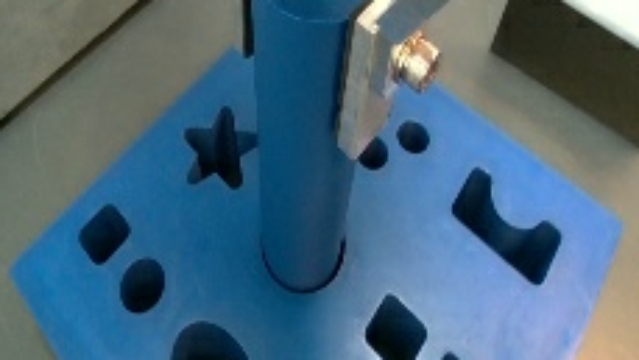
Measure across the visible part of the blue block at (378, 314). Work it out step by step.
Physical size ≈ 26.9 cm
Edges: (22, 256), (576, 347)
Size in pixels = √((576 − 22)² + (347 − 256)²) = 561 px
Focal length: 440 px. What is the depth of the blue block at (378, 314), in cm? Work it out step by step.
Distance from the camera = focal length × physical size ÷ size in pixels = 440 × 26.9 ÷ 561 = 21.1 cm
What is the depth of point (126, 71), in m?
0.35
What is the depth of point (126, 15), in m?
0.38
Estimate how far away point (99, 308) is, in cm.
21.0
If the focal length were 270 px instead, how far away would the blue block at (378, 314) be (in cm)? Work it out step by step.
Distance from the camera = focal length × physical size ÷ size in pixels = 270 × 26.9 ÷ 561 = 12.9 cm
